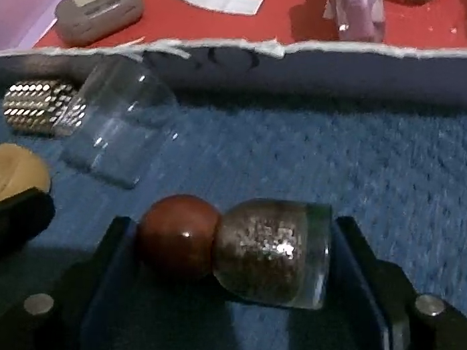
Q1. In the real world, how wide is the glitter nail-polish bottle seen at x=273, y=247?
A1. Maybe 1.2 in.

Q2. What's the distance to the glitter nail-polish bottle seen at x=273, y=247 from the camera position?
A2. Roughly 4.1 in from the viewpoint.

